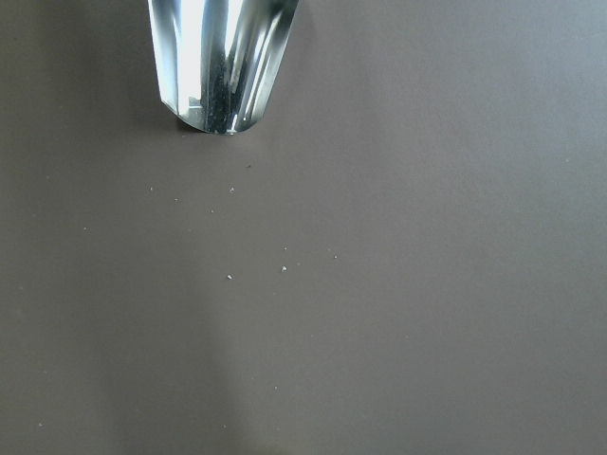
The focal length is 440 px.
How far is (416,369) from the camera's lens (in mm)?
325

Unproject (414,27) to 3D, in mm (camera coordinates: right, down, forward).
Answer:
(79, -142, 314)

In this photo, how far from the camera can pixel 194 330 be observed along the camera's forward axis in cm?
31.6

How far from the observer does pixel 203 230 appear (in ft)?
1.028

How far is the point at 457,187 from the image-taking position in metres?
0.321

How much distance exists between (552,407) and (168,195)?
1.070 ft

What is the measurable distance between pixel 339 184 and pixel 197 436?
21.1cm

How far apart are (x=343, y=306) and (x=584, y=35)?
26.7cm

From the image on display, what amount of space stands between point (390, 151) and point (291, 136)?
0.072 metres

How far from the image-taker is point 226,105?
0.970ft

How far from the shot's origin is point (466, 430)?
0.329 m

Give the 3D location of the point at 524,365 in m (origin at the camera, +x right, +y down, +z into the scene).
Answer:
(0.165, 0.105, 0.329)

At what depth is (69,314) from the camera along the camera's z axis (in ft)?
1.021

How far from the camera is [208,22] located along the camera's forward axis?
28.4cm

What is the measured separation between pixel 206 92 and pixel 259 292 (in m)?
0.143

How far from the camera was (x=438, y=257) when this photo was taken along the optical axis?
1.058 ft

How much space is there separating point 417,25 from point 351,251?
0.557 ft

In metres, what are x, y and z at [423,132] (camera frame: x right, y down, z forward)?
(0.086, -0.068, 0.318)
